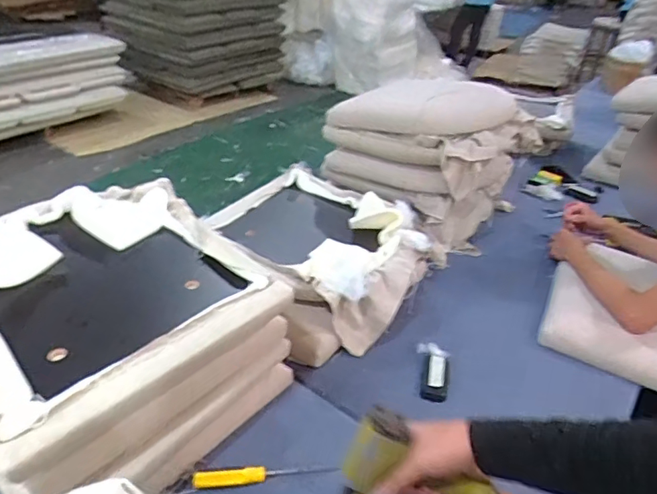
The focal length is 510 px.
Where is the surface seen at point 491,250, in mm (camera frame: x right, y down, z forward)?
(444, 10, 1374)

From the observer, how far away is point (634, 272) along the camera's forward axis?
113.8cm

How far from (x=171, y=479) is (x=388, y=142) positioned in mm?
932

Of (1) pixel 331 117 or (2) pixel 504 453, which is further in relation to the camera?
(1) pixel 331 117

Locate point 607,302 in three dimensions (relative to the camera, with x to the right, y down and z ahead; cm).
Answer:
(61.6, 12.2, 111.7)

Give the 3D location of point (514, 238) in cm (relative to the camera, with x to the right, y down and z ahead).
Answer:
(51.6, -2.3, 140.2)

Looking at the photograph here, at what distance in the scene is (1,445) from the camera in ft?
1.91

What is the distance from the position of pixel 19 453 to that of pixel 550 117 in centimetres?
173.6

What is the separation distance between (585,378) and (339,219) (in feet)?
2.11

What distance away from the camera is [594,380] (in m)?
1.05

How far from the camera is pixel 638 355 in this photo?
3.327 ft

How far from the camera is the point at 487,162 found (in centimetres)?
122.5

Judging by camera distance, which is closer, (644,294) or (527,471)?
(527,471)

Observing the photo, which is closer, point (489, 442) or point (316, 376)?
point (489, 442)

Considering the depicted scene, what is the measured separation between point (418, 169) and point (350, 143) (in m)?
0.21

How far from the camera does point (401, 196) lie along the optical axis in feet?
4.63

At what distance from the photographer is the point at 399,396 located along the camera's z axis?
3.208 ft

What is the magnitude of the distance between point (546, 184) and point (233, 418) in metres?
1.25

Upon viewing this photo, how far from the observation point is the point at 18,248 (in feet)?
2.67

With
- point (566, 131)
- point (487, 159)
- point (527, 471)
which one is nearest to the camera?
point (527, 471)

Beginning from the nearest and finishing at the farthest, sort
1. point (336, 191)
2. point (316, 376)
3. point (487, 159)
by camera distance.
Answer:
1. point (316, 376)
2. point (487, 159)
3. point (336, 191)

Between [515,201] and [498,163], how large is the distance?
0.30m

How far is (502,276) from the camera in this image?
1307 millimetres
